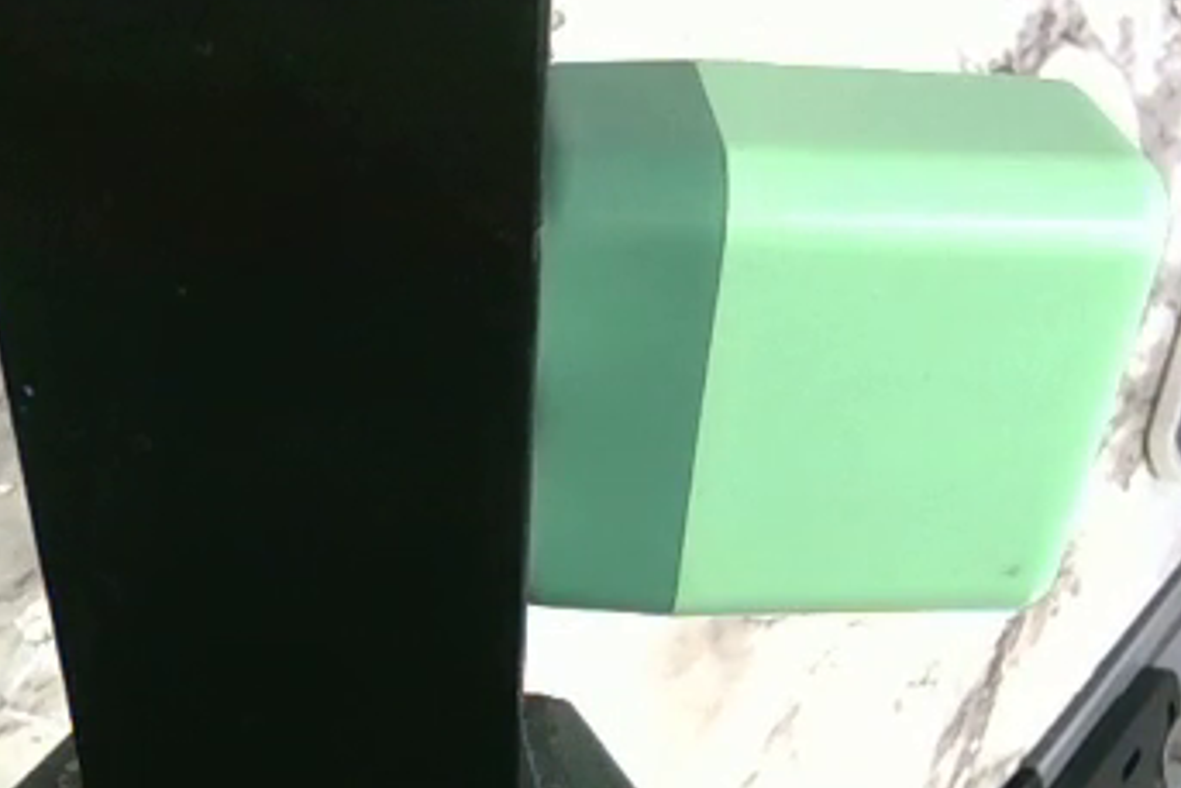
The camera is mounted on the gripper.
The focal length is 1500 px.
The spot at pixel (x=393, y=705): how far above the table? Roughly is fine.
130 mm
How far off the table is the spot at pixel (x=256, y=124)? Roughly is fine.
138 mm
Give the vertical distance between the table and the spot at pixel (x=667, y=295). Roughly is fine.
135 mm
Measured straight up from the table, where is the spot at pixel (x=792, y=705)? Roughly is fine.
0 mm
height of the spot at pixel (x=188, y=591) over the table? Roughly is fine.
125 mm
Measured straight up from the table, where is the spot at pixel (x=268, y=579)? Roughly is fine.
128 mm
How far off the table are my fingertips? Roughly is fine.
89 mm
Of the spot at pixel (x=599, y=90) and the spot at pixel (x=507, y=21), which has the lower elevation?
the spot at pixel (x=599, y=90)
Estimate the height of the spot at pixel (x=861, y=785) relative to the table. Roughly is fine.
0 mm
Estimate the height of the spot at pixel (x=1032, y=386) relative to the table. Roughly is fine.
151 mm
